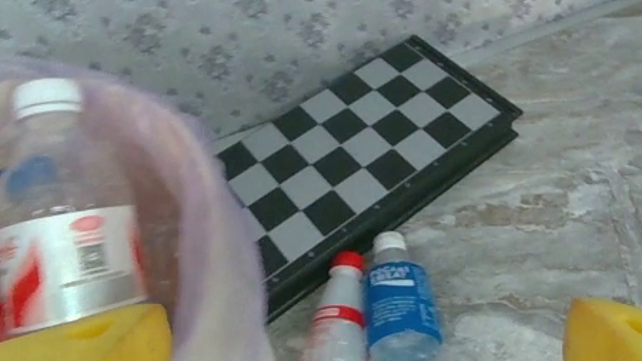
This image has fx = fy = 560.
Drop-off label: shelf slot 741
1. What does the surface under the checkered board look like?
It is a flat surface with a grey and brown marbled, stone-like pattern.
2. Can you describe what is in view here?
A black and white checkered board sits near the middle, with small plastic bottles close to its front edge. On the left is a pale pinkish-purple plastic bag with a bottle in it. Yellow gripper fingers show at the bottom corners.
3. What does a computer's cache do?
It keeps recently or often used data close at hand so the computer can get to it faster.
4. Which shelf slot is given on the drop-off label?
Slot 741
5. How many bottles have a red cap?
Just one
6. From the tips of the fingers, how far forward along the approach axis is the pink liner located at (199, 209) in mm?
141
